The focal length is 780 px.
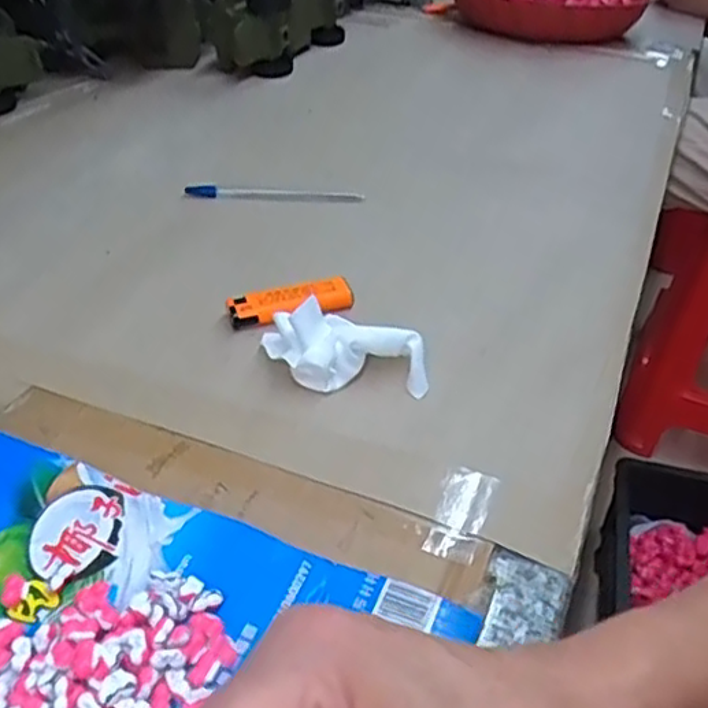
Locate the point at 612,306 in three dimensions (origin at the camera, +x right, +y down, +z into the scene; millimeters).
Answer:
(176, -33, 527)

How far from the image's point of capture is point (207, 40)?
31.63 inches

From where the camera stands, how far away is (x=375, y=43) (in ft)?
2.776

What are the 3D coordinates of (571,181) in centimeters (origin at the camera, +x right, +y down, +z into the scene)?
(17.8, -14.1, 63.4)

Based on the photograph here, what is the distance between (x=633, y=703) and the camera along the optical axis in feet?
0.693

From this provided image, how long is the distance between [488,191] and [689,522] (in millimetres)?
762

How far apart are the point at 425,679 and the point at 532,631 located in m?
0.167

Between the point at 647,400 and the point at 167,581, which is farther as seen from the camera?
the point at 647,400

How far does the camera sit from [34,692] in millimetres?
294

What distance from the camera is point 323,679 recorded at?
0.606 feet

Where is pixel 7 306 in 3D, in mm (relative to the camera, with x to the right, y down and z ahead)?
(-221, -31, 494)

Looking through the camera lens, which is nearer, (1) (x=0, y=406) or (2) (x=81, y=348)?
(1) (x=0, y=406)

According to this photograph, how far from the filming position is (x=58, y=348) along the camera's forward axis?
470mm

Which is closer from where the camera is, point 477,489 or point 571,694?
point 571,694

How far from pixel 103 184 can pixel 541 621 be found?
0.483 m

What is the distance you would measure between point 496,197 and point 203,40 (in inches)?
15.25

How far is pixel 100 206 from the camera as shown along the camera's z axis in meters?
0.606

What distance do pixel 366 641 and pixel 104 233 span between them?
0.450 m

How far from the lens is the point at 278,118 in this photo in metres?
0.721

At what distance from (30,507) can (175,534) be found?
2.88 inches

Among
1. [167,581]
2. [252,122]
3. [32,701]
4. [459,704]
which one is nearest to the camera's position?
[459,704]

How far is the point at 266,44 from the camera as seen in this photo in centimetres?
77.6

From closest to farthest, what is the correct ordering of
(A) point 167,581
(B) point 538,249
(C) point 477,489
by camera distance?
(A) point 167,581
(C) point 477,489
(B) point 538,249
